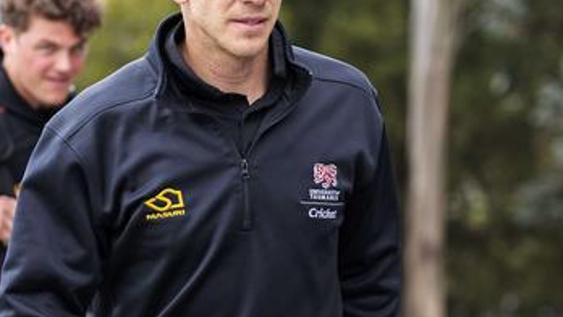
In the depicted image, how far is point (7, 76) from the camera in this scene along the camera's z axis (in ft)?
28.8

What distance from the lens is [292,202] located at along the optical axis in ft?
19.5

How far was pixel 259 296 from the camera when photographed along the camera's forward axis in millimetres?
5864

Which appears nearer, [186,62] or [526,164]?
[186,62]

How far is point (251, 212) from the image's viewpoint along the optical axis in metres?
5.87

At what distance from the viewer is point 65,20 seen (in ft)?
28.7

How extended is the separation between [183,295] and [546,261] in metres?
54.3

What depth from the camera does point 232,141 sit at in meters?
5.96

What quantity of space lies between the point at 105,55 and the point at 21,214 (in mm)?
52791

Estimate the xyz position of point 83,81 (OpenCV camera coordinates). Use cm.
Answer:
(-339, -132, 5992)

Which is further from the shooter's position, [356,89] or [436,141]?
[436,141]

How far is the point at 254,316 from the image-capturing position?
19.3ft

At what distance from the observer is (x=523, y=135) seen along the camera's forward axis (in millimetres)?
60958

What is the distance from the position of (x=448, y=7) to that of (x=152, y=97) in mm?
47863

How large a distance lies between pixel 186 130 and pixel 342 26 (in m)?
51.7

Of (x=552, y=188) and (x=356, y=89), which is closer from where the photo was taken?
(x=356, y=89)

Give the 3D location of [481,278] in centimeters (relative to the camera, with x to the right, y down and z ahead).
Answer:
(350, 211, 6131)

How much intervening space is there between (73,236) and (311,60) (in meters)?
0.59

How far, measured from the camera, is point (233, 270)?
5.87 meters

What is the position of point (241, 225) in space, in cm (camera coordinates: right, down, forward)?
(-7, 11, 586)

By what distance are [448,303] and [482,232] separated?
2.82m
